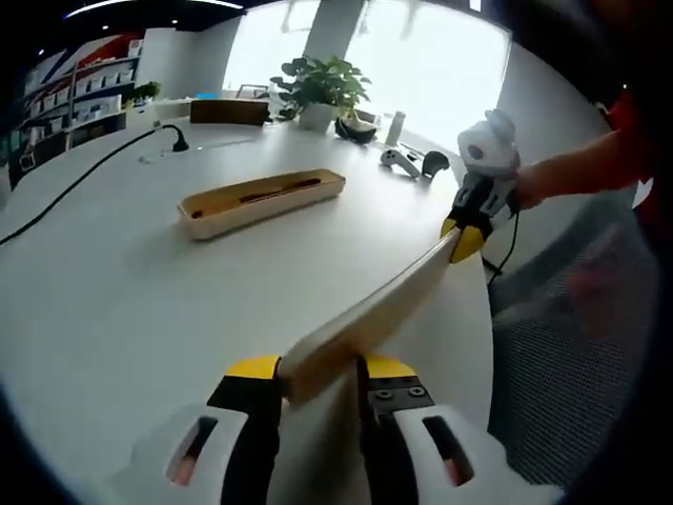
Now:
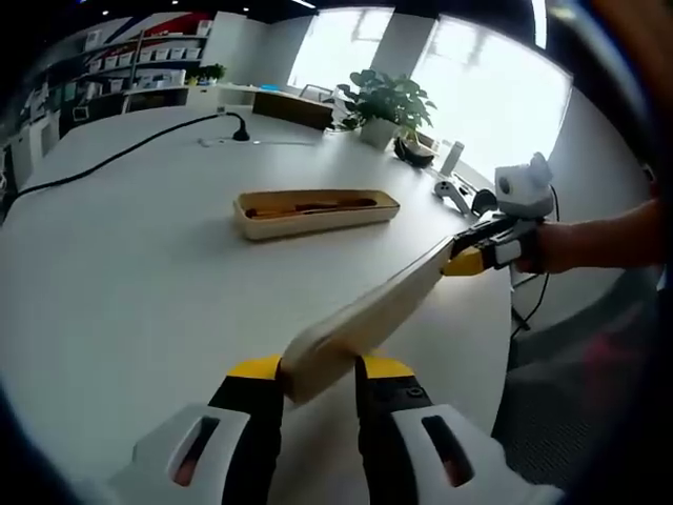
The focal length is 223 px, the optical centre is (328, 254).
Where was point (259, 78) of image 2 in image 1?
[194, 88]
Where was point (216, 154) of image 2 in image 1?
[158, 168]
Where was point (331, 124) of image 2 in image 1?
[269, 118]
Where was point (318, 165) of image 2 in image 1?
[260, 158]
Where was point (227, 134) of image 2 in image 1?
[167, 147]
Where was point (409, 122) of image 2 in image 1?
[346, 101]
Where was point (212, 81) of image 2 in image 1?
[149, 100]
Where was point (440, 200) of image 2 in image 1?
[388, 169]
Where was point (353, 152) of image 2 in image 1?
[294, 139]
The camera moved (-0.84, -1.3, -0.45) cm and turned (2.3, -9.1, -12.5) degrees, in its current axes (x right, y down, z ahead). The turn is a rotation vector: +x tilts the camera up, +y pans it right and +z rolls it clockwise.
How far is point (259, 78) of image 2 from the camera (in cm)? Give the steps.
In image 1: (194, 88)
Lens distortion: too large to triangulate
Depth ~ 343.3 cm
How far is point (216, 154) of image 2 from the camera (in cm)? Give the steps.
In image 1: (158, 168)
Lens distortion: too large to triangulate
Depth ~ 32.0 cm
